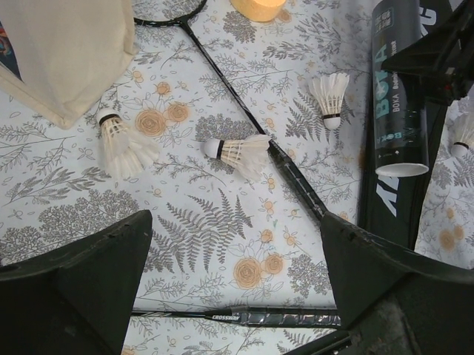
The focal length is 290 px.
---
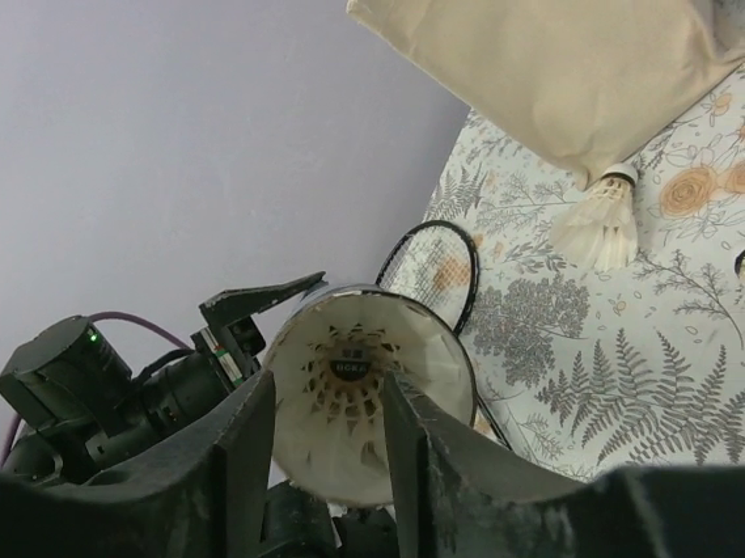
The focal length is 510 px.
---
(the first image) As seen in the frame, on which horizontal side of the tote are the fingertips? Right
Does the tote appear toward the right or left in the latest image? Right
